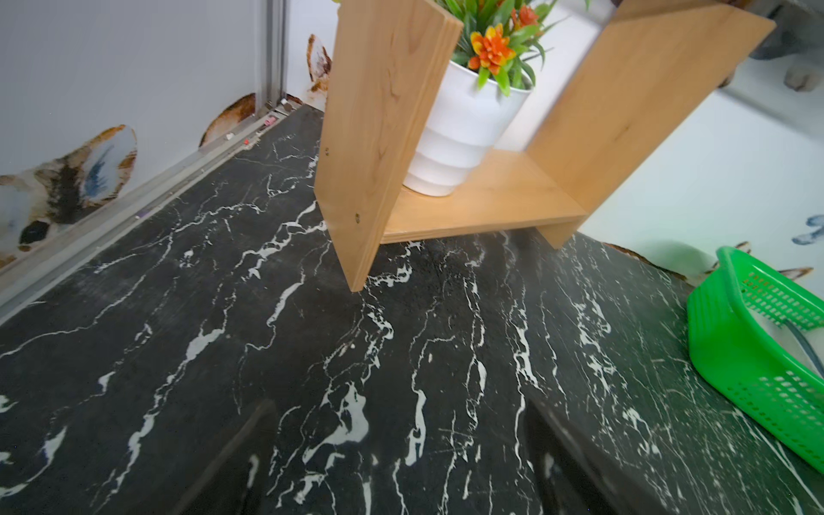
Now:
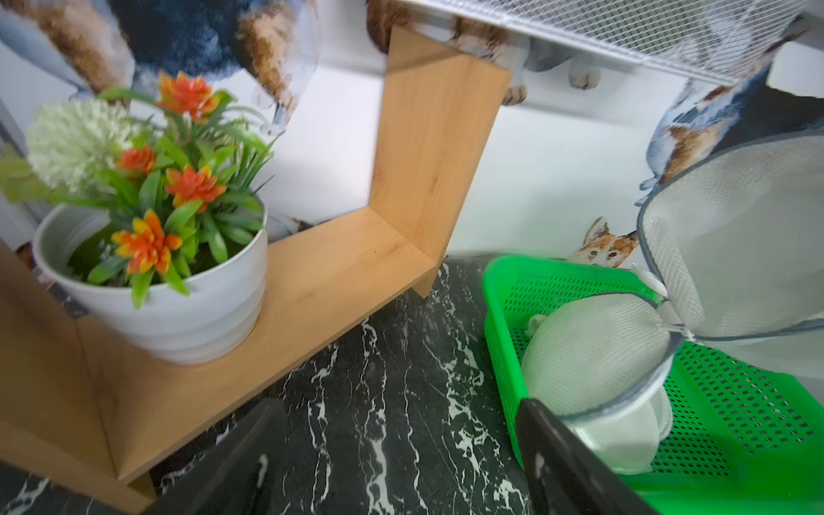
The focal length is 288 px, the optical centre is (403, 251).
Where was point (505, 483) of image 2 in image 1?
[633, 411]
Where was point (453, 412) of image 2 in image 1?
[584, 340]
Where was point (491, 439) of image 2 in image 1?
[619, 374]
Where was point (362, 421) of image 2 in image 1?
[507, 310]
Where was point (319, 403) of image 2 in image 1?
[472, 282]
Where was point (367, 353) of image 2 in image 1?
[508, 266]
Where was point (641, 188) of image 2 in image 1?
[809, 223]
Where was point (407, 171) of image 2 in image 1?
[592, 118]
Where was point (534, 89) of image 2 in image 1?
[742, 77]
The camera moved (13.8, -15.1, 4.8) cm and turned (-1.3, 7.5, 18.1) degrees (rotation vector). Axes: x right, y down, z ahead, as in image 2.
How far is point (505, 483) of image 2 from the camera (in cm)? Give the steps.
Match in image 1: (633, 411)
Lens distortion: small, but non-square pixels can throw off triangulation
Estimated depth ≈ 30.1 cm
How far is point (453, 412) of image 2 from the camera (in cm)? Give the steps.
Match in image 1: (584, 340)
Lens distortion: small, but non-square pixels can throw off triangulation
Estimated depth ≈ 34.0 cm
